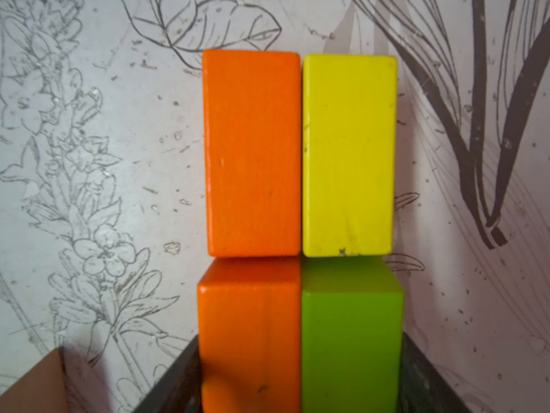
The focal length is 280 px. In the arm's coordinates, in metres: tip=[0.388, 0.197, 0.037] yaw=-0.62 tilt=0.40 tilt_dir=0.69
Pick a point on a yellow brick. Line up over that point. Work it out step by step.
Yellow brick: pixel (350, 153)
Where the gripper would land: (301, 349)
Offset right in the picture ≈ 0.015 m
Offset up in the picture ≈ 0.062 m
Picture right, in the arm's axes = (cos(yaw), sin(yaw)) = (cos(-0.62), sin(-0.62)) = (0.814, -0.581)
Picture up, in the arm's axes = (-sin(yaw), cos(yaw)) = (0.581, 0.814)
Move = offset right · picture right + offset up · picture up = 0.015 · (0.814, -0.581) + 0.062 · (0.581, 0.814) = (0.048, 0.042) m
Target = tip + move = (0.388, 0.197) + (0.048, 0.042) = (0.436, 0.239) m
Distance to move = √(0.048² + 0.042²) = 0.064 m
Lined up to begin with (within 0.02 m)? 0.064 ≥ 0.02, so no
